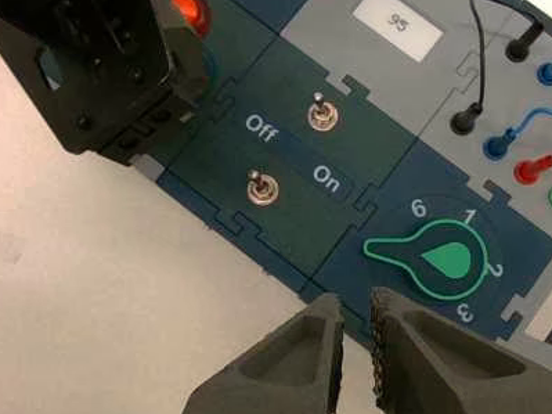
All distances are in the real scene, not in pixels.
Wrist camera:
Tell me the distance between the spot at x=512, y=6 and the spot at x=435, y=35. Around 48 mm
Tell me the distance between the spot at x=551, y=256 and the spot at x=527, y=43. Around 118 mm
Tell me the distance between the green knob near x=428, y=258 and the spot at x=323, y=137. Around 89 mm
